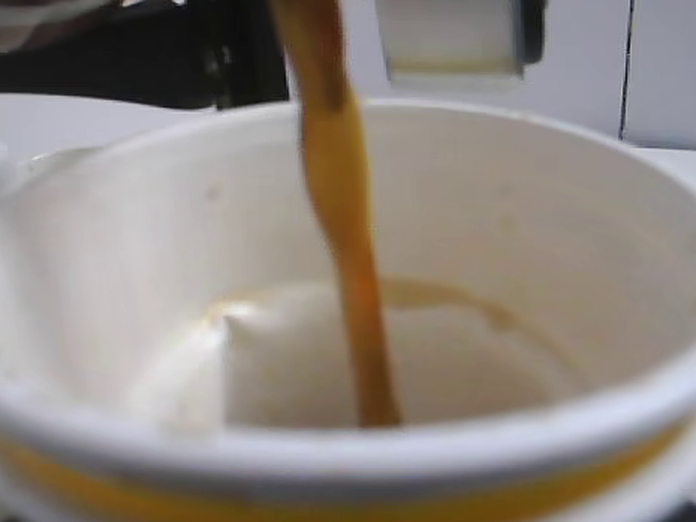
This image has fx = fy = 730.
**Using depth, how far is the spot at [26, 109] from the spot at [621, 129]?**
47.9 centimetres

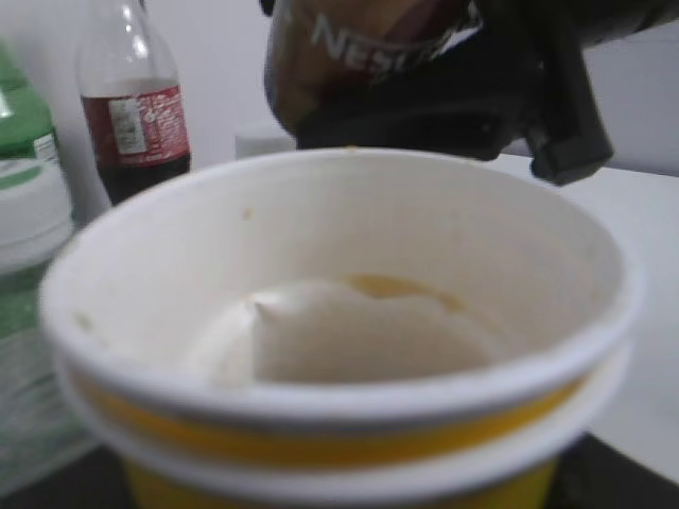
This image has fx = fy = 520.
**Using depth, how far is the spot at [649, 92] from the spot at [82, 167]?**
59.0 centimetres

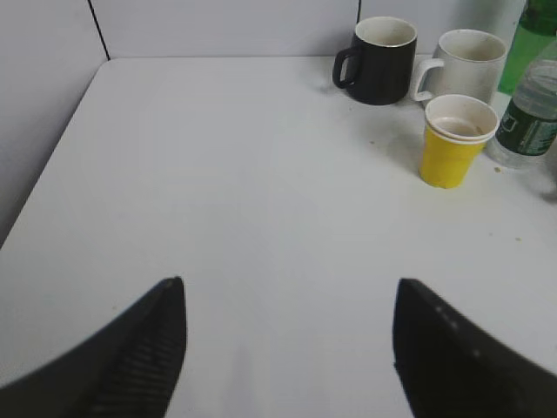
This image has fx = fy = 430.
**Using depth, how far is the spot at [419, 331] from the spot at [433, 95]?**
52.1 centimetres

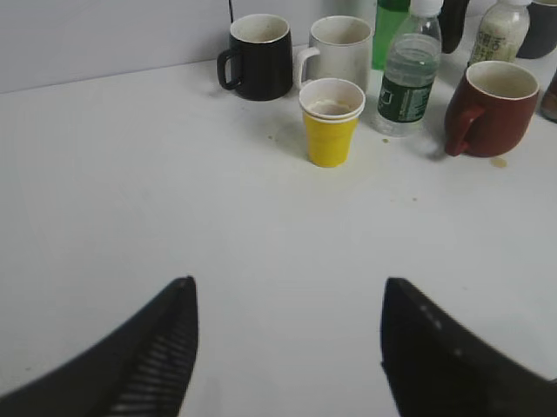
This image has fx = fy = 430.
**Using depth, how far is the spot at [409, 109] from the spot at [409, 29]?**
9.0 centimetres

